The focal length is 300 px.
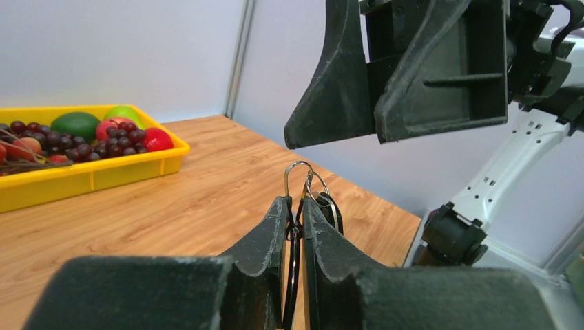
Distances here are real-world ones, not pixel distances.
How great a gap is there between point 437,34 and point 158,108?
83.4cm

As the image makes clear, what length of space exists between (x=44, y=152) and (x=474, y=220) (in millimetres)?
732

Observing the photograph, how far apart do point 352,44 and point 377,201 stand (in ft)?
2.076

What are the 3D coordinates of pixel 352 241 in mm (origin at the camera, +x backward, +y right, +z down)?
(-592, 109, 147)

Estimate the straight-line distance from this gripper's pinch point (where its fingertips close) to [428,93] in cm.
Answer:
7.9

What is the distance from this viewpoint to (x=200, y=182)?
623 mm

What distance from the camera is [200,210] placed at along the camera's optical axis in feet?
1.784

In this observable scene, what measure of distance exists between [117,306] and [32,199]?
21.44 inches

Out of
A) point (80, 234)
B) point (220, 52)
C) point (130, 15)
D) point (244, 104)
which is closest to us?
point (80, 234)

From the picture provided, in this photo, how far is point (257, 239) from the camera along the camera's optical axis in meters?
0.091

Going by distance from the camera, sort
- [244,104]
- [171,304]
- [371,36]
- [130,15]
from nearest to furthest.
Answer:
1. [171,304]
2. [371,36]
3. [130,15]
4. [244,104]

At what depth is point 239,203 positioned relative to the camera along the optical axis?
23.55 inches

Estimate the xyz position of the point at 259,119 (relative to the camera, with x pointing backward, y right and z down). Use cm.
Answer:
(-102.1, -13.0, -16.4)

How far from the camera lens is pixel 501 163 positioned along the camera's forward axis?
17.92 inches

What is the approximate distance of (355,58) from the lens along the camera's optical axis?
0.624ft

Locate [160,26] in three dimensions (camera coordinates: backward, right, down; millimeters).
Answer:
(-721, -335, -346)

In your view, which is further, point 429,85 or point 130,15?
point 130,15

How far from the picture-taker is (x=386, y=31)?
201mm

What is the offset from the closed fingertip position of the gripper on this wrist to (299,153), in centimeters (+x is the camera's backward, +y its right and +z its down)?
(-81.1, 1.0, -6.3)

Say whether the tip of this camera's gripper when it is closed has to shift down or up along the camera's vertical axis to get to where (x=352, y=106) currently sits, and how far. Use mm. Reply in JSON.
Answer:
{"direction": "up", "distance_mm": 57}

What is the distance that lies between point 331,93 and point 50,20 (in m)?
0.647

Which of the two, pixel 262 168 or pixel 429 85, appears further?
pixel 262 168

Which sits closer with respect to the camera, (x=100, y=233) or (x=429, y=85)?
(x=429, y=85)

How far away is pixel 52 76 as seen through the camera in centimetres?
58.7

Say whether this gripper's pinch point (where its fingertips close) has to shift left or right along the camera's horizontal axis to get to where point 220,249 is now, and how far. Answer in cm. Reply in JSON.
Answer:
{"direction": "left", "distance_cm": 12.0}

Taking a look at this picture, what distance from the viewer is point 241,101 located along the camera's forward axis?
40.99 inches

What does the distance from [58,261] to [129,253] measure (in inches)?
3.12
